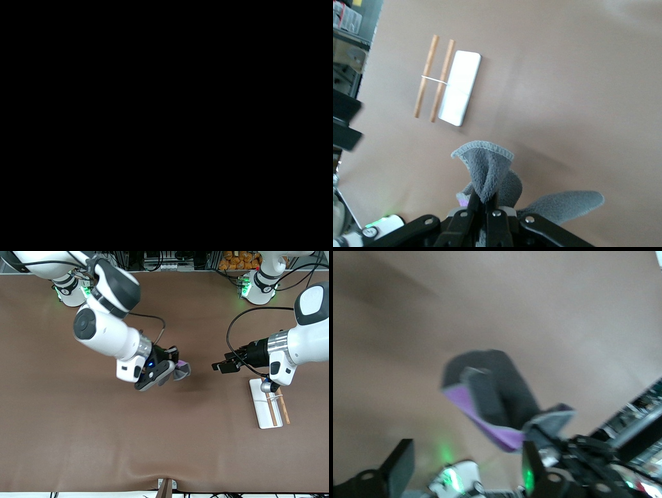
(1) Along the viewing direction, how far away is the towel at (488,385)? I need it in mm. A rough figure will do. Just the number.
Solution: 311
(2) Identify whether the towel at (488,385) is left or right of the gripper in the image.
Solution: right
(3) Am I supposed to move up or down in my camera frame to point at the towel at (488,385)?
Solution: up
